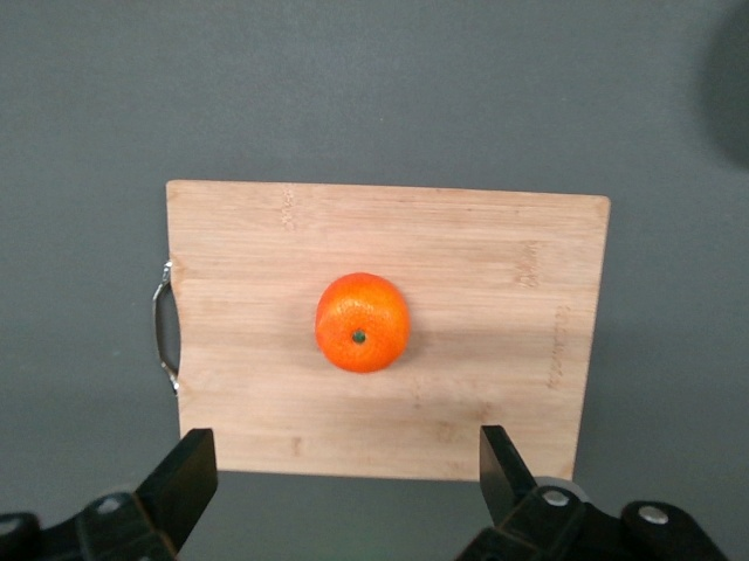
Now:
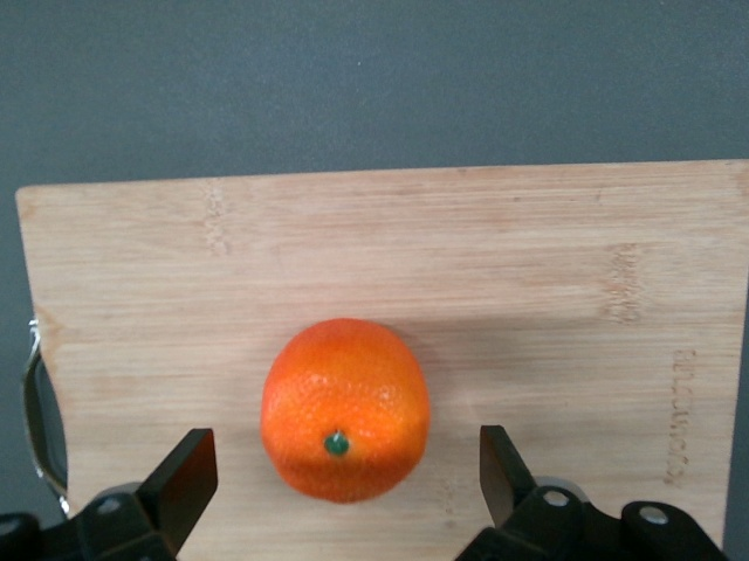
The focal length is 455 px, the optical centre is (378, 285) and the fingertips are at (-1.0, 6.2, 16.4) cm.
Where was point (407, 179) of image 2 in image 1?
[406, 193]
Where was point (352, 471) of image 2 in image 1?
[366, 352]
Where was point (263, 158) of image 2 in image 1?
[318, 172]
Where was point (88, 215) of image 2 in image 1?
[209, 200]
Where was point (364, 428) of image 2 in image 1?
[374, 329]
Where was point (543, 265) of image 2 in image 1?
[483, 250]
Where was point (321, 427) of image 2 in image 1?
[351, 327]
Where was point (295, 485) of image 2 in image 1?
[333, 360]
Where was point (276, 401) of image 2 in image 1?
[326, 313]
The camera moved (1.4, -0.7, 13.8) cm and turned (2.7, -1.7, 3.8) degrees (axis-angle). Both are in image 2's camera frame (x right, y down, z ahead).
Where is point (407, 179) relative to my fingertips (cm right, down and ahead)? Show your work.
Same point in image 1: (406, 193)
Lens distortion: small
Corrected for the turn = (406, 193) rotated by (-2.7, 1.7, -3.8) degrees = (414, 213)
Shift in y = 213 - 179 = 34 px
Pixels from centre = 213 - 285 = -72 px
Depth = (focal length * move down - pixels from centre * move ahead) / shift = (455 * (-0.7) - (-72) * 13.8) / 34 = (-318.5 - (-993.6)) / 34 = 675.1 / 34 = 19.9 cm
Right of the camera = (x - centre x) * depth / focal length = (407 - 378) * 19.9 / 455 = 1.3 cm
Down from the camera = (y - centre y) * depth / focal length = (179 - 285) * 19.9 / 455 = -4.6 cm
Offset = (right, down, depth) - fingertips = (1.3, -4.6, 19.9) - (-1.0, 6.2, 16.4) = (2.3, -10.8, 3.5) cm
Between the fingers? no
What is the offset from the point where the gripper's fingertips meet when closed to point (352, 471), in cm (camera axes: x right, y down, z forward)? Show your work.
Same point in image 1: (366, 352)
Lens distortion: small
Corrected for the turn = (366, 352) rotated by (-2.7, 1.7, -3.8) degrees = (385, 374)
Shift in y = 374 - 471 = -97 px
Pixels from centre = 374 - 285 = 89 px
Depth = (focal length * move down - pixels from centre * move ahead) / shift = (455 * (-0.7) - 89 * 13.8) / (-97) = (-318.5 - 1228.2) / (-97) = -1546.7 / (-97) = 15.9 cm
Right of the camera = (x - centre x) * depth / focal length = (352 - 378) * 15.9 / 455 = -0.9 cm
Down from the camera = (y - centre y) * depth / focal length = (471 - 285) * 15.9 / 455 = 6.5 cm
Offset = (right, down, depth) - fingertips = (-0.9, 6.5, 15.9) - (-1.0, 6.2, 16.4) = (0.1, 0.3, -0.5) cm
Between the fingers? yes
